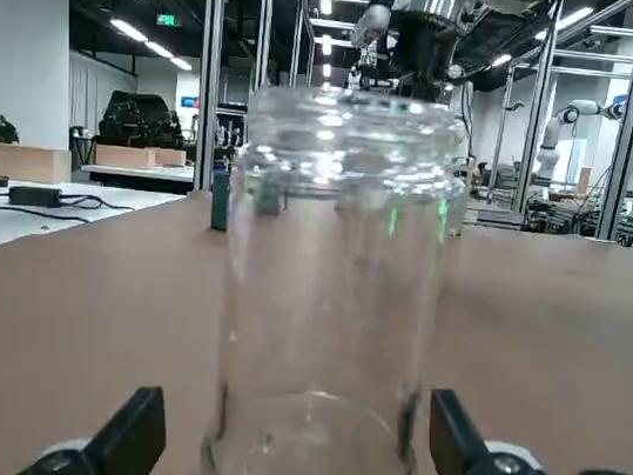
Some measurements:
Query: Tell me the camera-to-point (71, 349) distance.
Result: About 12.2 inches
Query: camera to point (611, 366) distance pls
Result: About 14.8 inches
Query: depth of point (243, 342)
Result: About 4.1 inches
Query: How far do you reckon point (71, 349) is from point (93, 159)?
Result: About 83.7 inches
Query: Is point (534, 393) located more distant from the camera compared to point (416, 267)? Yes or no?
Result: Yes
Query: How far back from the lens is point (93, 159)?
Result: About 86.1 inches
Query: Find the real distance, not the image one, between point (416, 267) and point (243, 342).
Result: About 1.7 inches
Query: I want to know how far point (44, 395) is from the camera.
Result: About 10.0 inches
